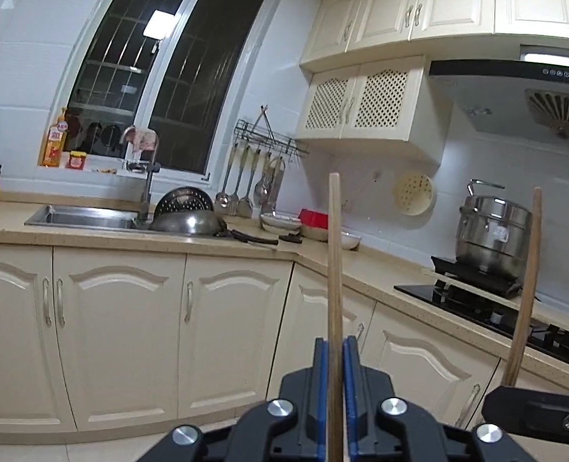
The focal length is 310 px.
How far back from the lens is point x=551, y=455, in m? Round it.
About 0.36 m
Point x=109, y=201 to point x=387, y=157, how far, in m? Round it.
About 1.38 m
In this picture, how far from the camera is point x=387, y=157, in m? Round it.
About 1.52 m
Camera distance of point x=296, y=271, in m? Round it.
About 1.17 m
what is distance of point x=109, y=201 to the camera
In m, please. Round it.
About 1.22 m
